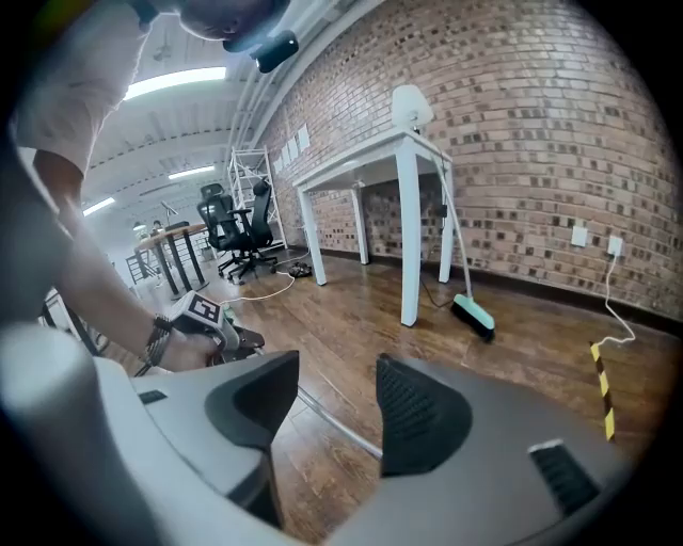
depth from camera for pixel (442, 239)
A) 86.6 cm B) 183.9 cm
A
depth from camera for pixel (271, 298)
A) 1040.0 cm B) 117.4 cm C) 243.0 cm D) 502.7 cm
B
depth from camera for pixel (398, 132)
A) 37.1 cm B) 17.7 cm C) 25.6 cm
A
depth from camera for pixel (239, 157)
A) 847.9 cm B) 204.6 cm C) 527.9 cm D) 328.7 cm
B
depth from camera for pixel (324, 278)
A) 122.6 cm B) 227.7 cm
A
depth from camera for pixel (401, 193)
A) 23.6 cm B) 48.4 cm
B
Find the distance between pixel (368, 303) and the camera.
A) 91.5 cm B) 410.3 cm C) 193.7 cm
A
